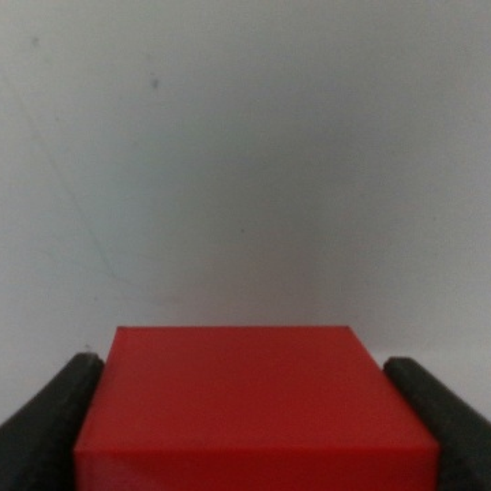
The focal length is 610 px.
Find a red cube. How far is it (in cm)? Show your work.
Position in the image: (236, 408)
Edge pixels: (90, 409), (411, 409)
Size in the image = 411 - 90 = 321 px
Actual size ≈ 5.1 cm
Depth = focal length × actual size / size in the image = 610 × 5.1 / 321 = 9.7 cm
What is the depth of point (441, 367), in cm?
15.8
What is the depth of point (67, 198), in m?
0.15
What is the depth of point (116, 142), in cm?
14.5
